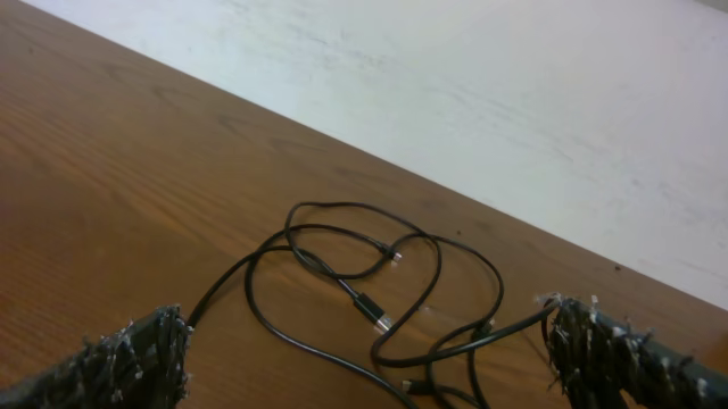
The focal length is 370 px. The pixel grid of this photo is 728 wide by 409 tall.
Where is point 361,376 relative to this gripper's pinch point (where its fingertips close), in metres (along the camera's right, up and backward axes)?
(0.001, -0.094, -0.178)

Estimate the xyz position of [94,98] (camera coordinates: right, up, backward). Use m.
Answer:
(-0.341, 0.134, -0.469)

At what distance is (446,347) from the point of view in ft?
1.07

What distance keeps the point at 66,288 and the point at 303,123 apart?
433 millimetres

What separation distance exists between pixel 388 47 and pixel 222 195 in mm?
324

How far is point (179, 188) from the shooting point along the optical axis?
38.0 cm

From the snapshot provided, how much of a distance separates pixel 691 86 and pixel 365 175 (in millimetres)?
445

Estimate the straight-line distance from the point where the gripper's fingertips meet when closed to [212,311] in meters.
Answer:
0.22

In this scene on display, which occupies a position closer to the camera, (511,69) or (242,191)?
(242,191)

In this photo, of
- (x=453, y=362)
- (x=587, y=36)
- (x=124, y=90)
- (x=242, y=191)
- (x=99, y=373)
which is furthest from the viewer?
(x=124, y=90)

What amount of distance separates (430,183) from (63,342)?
0.50m

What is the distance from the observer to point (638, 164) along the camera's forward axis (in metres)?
0.53

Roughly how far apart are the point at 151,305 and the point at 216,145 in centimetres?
26.1

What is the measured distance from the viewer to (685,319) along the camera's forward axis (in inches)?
20.60

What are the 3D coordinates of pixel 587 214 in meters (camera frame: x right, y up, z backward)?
(0.360, -0.018, -0.582)

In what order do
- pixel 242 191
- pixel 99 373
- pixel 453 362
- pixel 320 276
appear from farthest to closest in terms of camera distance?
pixel 242 191
pixel 320 276
pixel 453 362
pixel 99 373

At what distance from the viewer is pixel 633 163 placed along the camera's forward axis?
53.3 cm

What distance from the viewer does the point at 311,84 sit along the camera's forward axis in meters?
0.59

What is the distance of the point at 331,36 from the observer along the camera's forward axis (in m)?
0.55

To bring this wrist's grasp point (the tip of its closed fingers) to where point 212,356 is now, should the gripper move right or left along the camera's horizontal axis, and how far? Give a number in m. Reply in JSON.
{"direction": "left", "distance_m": 0.100}

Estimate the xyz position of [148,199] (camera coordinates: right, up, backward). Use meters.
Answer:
(-0.202, 0.003, -0.350)

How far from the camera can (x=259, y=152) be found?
1.630 ft

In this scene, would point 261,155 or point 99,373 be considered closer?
point 99,373

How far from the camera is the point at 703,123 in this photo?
19.45 inches

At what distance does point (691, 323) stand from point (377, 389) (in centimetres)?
52.2

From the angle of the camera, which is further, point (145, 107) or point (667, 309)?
point (667, 309)

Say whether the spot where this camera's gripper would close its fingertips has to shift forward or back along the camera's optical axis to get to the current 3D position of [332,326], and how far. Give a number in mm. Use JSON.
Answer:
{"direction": "forward", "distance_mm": 208}
